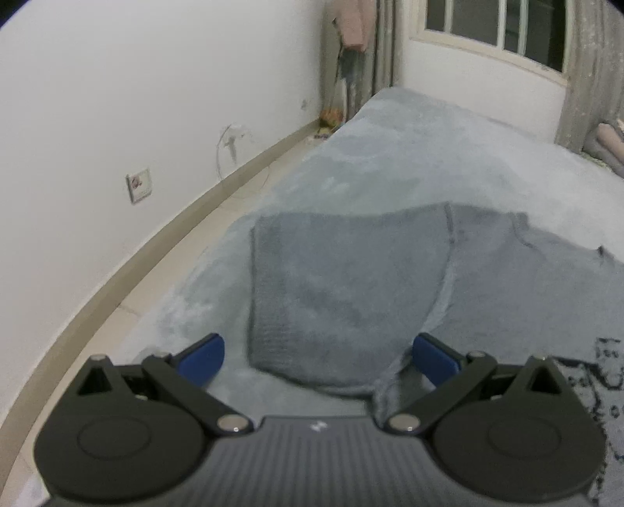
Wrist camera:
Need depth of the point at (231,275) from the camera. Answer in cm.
19.2 cm.
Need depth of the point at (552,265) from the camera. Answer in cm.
22.5 cm.
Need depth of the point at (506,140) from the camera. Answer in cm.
67.2 cm.
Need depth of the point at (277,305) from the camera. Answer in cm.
16.1 cm.
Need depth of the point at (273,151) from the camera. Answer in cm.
151.7 cm.
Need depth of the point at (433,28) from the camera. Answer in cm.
160.4 cm.
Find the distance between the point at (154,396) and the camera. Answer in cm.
7.9 cm.
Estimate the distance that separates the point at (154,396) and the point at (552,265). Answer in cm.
33.0 cm.
